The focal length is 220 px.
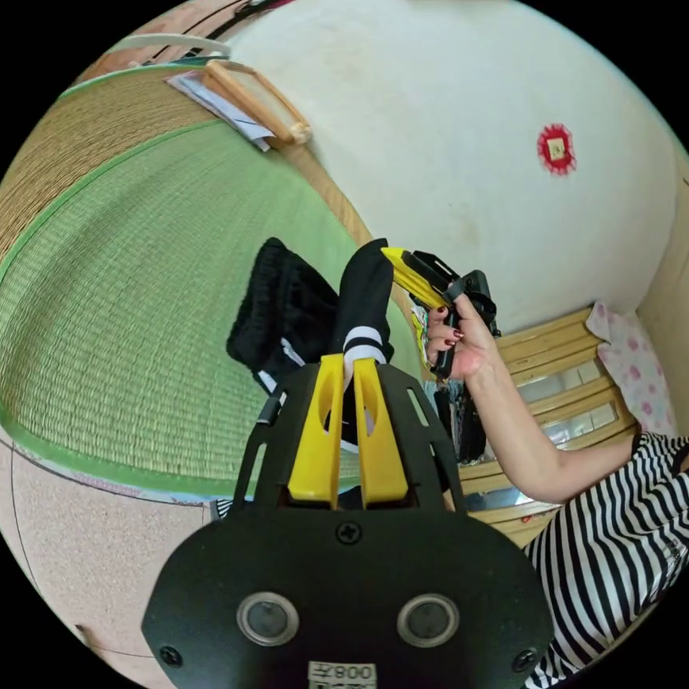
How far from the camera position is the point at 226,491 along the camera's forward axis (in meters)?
0.150

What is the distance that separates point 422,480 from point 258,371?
203 millimetres

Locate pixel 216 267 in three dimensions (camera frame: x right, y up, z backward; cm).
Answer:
(-14.8, 9.2, -22.7)

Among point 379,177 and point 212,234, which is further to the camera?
point 379,177

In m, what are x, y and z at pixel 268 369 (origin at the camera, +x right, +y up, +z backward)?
(-0.081, -0.025, -0.227)

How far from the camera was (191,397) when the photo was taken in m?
0.160

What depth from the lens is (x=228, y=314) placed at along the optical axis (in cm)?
22.6

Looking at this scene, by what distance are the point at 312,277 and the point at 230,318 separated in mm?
137

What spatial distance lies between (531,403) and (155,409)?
2.102 meters

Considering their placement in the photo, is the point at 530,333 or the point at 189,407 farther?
the point at 530,333

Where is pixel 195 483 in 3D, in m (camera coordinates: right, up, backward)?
(-0.120, -0.106, -0.131)

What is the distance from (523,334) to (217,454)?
7.590 feet

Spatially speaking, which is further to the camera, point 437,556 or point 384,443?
point 384,443

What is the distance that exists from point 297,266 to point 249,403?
196 mm

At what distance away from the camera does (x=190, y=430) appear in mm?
148

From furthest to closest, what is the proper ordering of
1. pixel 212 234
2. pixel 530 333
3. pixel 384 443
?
pixel 530 333 > pixel 212 234 > pixel 384 443

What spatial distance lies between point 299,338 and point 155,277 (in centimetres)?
16.8

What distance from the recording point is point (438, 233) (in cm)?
104.1

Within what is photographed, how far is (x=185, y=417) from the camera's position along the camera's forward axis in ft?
0.489

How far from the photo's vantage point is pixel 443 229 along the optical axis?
1.012 metres

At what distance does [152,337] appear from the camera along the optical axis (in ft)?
0.474

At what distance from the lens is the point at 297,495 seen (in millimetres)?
58

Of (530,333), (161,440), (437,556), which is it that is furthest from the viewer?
(530,333)
